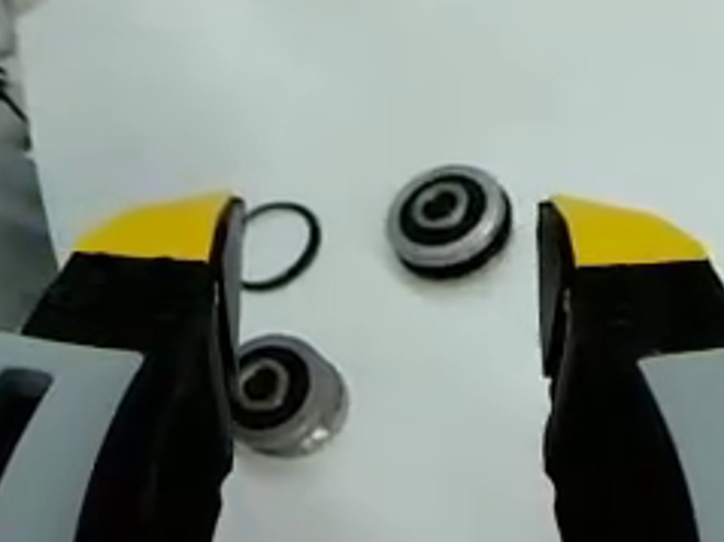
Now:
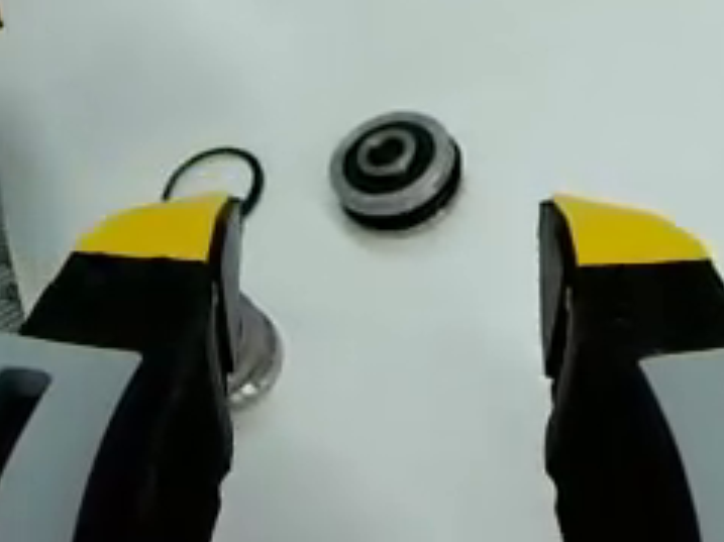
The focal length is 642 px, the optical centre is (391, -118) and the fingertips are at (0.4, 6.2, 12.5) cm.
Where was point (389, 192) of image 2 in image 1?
[444, 244]
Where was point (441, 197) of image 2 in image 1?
[493, 246]
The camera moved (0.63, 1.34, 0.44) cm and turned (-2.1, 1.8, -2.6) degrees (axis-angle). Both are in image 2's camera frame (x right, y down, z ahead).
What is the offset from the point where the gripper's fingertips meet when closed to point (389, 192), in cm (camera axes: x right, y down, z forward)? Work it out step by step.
Same point in image 1: (444, 244)
Lens distortion: too large to triangulate
Estimated depth: about 18.0 cm
Right of the camera: about -0.1 cm
Down from the camera: about 9.5 cm
Offset = (right, down, depth) - fingertips = (-0.1, 9.5, 18.0) - (0.4, 6.2, 12.5) = (-0.5, 3.3, 5.5) cm
If I closed now, would that point be between the fingertips? no
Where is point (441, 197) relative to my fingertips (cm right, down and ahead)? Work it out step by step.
Same point in image 1: (493, 246)
Lens distortion: too large to triangulate
Estimated depth: about 18.0 cm
Right of the camera: about 1.5 cm
Down from the camera: about 9.7 cm
Offset = (right, down, depth) - fingertips = (1.5, 9.7, 18.0) - (0.4, 6.2, 12.5) = (1.1, 3.5, 5.5) cm
If I closed now, would that point be between the fingertips? no
